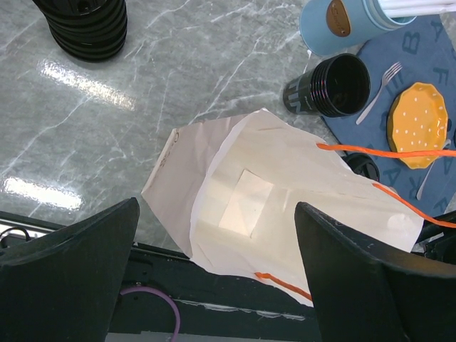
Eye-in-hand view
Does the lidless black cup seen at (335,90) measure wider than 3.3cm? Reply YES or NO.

YES

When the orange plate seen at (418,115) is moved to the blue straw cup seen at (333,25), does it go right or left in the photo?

left

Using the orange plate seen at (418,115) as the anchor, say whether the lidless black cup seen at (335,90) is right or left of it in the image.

left

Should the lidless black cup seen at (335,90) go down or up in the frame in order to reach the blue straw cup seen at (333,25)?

up

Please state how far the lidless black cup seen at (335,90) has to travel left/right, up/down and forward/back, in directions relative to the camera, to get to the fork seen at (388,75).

right: 16.9cm, up: 7.4cm and forward: 13.3cm

